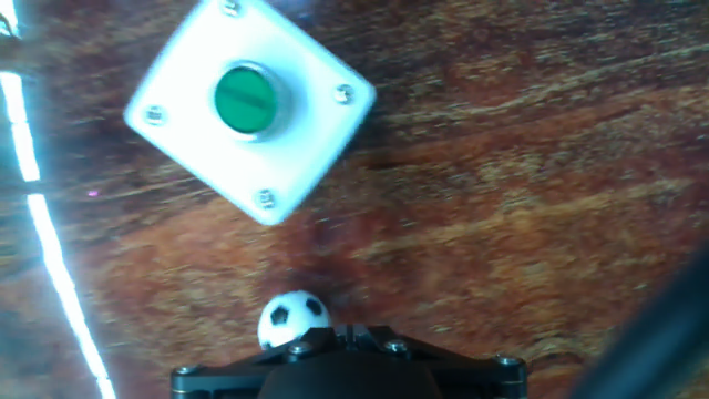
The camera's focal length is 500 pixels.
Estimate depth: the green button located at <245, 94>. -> About 7.1 inches from the camera.
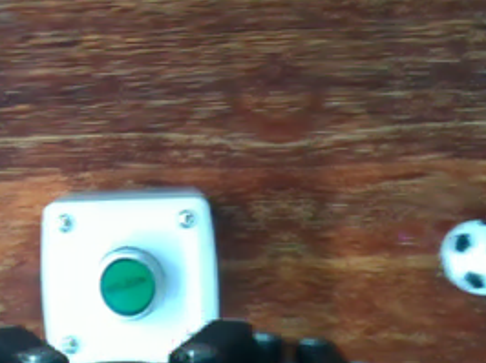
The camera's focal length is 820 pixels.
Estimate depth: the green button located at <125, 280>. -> About 13.3 inches from the camera.
